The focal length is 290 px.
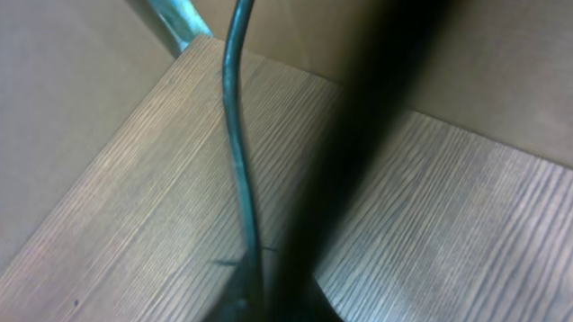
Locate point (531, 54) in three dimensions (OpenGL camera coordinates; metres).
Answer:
(0.190, 0.083, -0.227)

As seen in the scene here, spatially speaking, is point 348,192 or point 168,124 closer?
point 348,192

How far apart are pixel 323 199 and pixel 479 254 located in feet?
0.545

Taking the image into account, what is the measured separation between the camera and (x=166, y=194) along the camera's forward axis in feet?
1.368

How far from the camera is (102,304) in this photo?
1.236ft

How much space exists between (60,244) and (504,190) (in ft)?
1.939

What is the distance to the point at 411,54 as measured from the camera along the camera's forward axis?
0.291 meters

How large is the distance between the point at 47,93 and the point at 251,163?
297 millimetres

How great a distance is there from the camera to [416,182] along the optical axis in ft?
1.082

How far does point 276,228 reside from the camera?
1.159 ft

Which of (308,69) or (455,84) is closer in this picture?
(455,84)

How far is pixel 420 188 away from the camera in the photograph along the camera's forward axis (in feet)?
1.069

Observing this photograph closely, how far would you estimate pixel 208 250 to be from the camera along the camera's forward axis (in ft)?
1.201

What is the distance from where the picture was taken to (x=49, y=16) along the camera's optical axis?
0.361m

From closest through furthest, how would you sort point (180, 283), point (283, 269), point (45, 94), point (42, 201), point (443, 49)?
point (443, 49), point (283, 269), point (180, 283), point (45, 94), point (42, 201)

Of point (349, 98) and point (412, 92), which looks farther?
point (349, 98)

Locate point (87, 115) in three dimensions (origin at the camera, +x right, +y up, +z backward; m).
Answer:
(-0.309, 0.071, -0.447)

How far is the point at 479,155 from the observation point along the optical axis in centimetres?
32.2

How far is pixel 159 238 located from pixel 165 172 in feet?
0.320

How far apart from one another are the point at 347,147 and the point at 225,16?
0.274 metres

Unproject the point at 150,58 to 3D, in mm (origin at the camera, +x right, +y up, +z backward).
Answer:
(-230, 175, -489)

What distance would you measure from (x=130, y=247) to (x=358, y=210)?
0.310 meters

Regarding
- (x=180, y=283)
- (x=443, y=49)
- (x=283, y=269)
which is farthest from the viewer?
(x=180, y=283)
